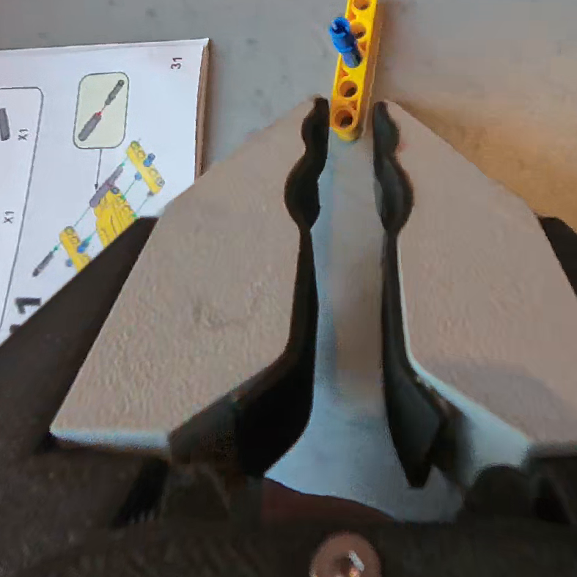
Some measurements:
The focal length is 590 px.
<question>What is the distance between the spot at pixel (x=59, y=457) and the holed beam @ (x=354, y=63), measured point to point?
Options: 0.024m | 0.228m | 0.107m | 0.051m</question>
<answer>0.107m</answer>
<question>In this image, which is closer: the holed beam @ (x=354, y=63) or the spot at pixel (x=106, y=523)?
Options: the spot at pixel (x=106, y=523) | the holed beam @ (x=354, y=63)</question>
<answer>the spot at pixel (x=106, y=523)</answer>
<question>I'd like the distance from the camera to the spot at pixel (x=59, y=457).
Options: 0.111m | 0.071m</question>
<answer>0.071m</answer>
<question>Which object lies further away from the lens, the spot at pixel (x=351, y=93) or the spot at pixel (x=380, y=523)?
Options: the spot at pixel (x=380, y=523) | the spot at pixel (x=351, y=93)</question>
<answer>the spot at pixel (x=351, y=93)</answer>
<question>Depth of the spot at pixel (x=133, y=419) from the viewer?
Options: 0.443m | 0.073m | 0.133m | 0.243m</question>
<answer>0.073m</answer>
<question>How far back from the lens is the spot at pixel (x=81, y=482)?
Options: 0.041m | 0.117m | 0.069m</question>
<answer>0.069m</answer>
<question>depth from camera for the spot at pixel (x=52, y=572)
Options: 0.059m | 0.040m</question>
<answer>0.059m</answer>
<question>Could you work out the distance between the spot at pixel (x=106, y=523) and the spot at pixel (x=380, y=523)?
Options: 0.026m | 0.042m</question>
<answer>0.026m</answer>
